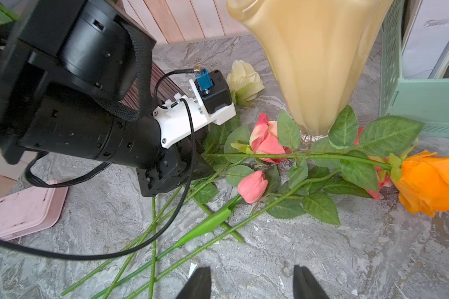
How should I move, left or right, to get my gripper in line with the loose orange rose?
right

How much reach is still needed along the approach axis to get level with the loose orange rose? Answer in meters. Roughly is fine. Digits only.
0.11

